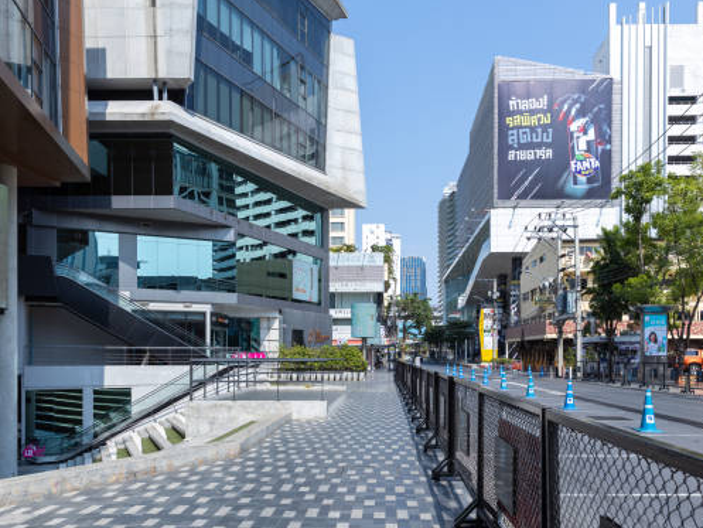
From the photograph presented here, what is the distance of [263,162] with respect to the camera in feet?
111

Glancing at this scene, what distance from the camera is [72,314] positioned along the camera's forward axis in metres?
29.5

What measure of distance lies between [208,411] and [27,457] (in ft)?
32.6

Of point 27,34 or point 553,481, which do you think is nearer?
point 553,481

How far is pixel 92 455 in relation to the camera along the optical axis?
18.1 m

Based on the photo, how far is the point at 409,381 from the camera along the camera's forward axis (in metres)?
19.2

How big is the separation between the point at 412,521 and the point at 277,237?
32.6 m

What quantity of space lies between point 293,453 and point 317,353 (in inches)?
789

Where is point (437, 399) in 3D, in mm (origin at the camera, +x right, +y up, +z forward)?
(1265, -1995, 9464)

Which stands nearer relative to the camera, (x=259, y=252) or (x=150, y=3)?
(x=150, y=3)

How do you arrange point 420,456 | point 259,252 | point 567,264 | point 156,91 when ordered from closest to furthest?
point 420,456 → point 156,91 → point 259,252 → point 567,264

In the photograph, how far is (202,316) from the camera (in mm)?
33213

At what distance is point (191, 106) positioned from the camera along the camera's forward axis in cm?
3032

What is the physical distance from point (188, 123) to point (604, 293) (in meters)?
26.7

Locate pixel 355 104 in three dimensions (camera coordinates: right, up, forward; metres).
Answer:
(0.30, 11.57, 46.47)

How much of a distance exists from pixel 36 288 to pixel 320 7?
28388mm

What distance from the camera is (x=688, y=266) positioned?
106 ft

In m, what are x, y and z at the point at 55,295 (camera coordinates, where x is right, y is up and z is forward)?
(-11.33, -1.19, 24.45)

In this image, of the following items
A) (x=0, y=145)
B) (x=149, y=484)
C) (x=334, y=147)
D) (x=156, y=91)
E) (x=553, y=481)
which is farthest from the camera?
(x=334, y=147)

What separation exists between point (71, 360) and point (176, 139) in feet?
36.6

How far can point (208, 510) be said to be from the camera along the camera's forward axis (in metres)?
6.80

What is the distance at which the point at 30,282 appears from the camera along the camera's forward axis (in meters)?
24.2

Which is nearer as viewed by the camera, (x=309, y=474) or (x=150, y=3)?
(x=309, y=474)
